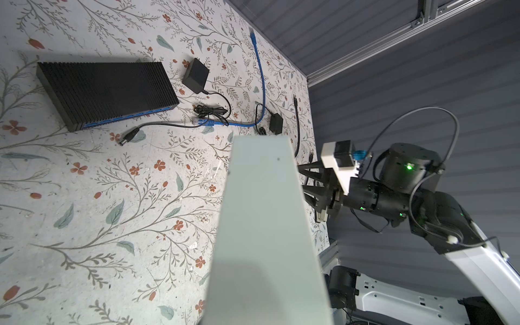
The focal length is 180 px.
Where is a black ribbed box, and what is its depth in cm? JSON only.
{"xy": [98, 94], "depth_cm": 22.6}
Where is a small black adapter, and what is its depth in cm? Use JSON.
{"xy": [195, 76], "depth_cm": 34.5}
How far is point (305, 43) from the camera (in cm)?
72.1
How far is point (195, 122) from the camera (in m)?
0.35
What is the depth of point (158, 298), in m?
0.26
